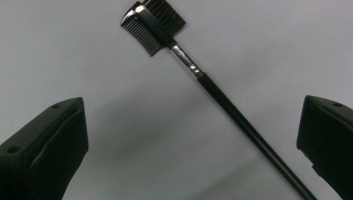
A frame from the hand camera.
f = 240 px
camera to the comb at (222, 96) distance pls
About 13.0 centimetres.

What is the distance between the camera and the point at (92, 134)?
About 12.7 centimetres.

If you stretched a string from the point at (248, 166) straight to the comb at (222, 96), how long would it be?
About 4.3 centimetres.

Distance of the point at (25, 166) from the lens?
About 5.7 centimetres.

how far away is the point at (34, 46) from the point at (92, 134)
About 5.4 centimetres.

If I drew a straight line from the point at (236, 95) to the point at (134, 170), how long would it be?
About 6.9 centimetres.

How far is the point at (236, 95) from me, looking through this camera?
About 13.2 centimetres.

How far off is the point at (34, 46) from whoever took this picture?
About 11.9 centimetres.

